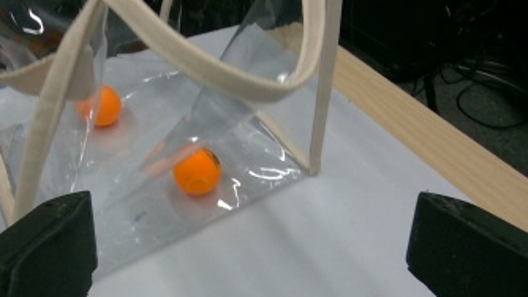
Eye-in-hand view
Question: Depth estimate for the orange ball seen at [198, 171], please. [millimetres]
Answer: 272 millimetres

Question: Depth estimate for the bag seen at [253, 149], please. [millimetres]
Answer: 334 millimetres

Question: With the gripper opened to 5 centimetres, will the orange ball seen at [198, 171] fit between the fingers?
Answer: yes

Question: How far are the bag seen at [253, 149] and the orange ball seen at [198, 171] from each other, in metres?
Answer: 0.083 metres

